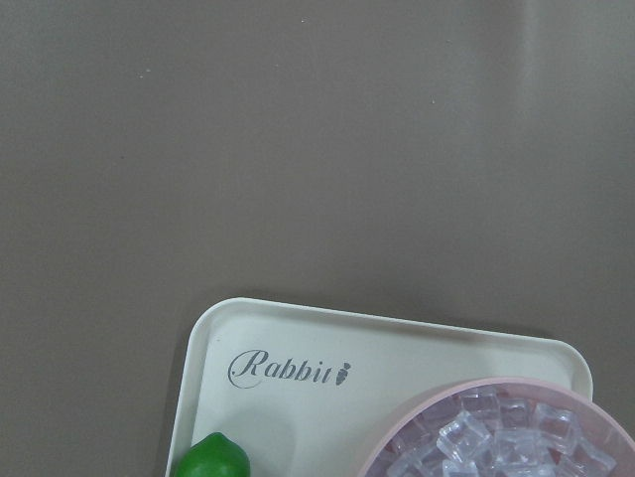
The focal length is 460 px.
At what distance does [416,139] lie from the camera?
0.375m

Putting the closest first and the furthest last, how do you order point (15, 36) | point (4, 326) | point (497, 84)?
point (4, 326), point (15, 36), point (497, 84)

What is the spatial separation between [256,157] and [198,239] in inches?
2.99

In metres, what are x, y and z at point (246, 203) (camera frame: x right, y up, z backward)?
(-0.054, 0.029, -0.347)

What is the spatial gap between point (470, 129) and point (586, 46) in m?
0.143

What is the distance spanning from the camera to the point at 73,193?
328 millimetres

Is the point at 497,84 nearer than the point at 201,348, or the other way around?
the point at 201,348

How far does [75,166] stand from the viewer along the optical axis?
330mm

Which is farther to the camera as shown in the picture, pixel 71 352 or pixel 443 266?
pixel 443 266

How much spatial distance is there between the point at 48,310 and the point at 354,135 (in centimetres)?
25.6

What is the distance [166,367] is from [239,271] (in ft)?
0.273

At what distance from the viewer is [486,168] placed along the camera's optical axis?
382 mm

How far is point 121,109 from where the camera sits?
34.0cm

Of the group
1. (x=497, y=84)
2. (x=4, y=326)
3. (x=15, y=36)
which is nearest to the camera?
(x=4, y=326)

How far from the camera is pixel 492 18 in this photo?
40.0 centimetres

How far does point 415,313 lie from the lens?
1.169 feet

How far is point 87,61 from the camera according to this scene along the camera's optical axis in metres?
0.341

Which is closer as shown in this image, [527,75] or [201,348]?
[201,348]

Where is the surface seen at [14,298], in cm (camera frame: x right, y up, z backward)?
(-20.7, -3.9, -31.3)

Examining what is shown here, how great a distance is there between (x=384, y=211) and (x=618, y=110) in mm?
238

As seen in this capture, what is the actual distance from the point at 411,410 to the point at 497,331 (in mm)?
147

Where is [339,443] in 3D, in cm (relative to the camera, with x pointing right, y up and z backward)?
(1.6, -14.6, -33.3)

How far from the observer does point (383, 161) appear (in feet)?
1.208
